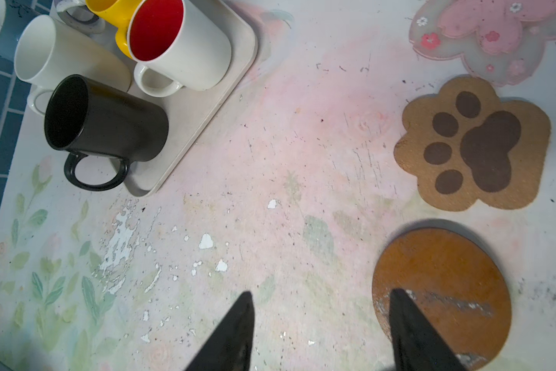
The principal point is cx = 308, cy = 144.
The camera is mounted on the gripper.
Question: Where does the red-inside cup lie, in mm, relative to the point between the gripper's closed fingertips? Use camera axes x forward, y left, z up.
Answer: (212, 185, 202)

Question: Give me the position of the brown disc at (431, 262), taking the gripper's closed fingertip point as the reference, in mm along the camera axes (x forward, y left, z up).
Answer: (136, -103, -41)

